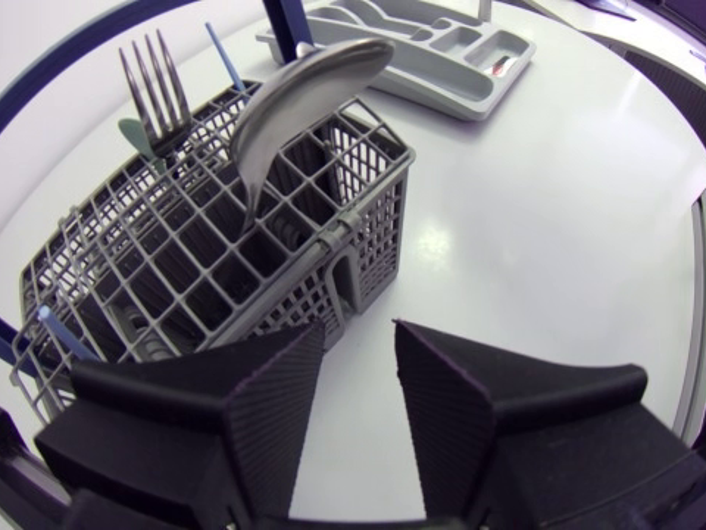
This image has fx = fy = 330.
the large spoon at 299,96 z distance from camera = 78 millimeters
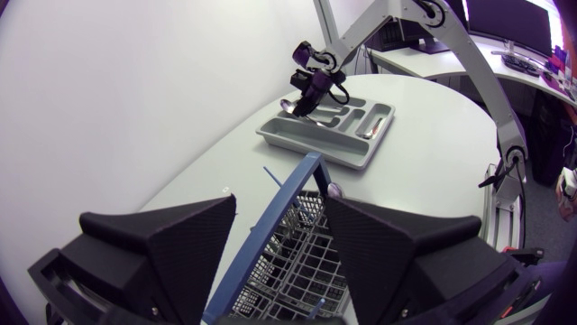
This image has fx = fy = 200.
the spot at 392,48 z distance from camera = 1098 millimeters
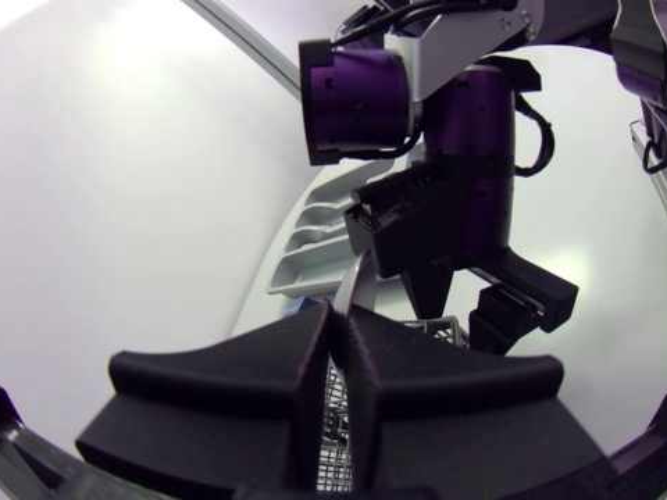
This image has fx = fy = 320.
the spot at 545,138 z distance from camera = 171 millimeters
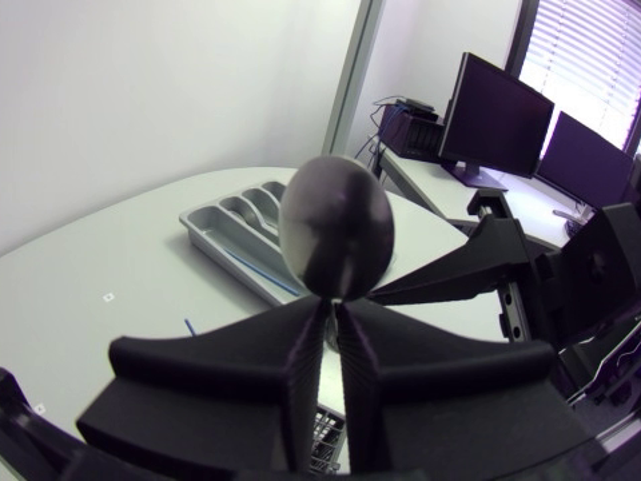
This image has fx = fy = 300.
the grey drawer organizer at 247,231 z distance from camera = 558 millimeters
